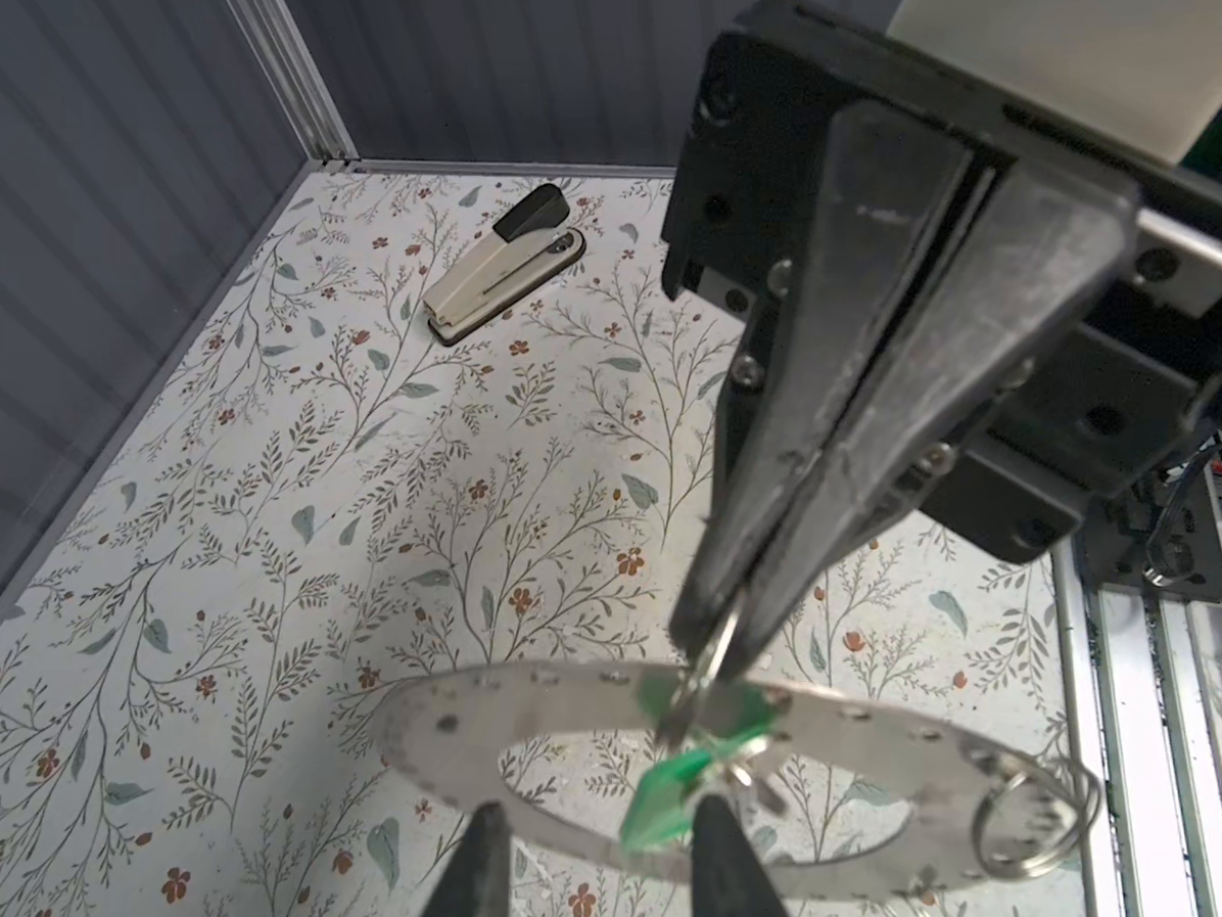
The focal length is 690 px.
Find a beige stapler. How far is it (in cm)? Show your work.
Pixel: (530, 244)
Edge pixels: (428, 311), (567, 217)
Apparent size = √((567 − 428)² + (311 − 217)²) = 168 px
Physical size ≈ 14.0 cm
Distance = focal length × physical size ÷ apparent size = 690 × 14.0 ÷ 168 = 57.5 cm
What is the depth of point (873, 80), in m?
0.11
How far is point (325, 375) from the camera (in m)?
0.59
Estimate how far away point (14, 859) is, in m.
0.42
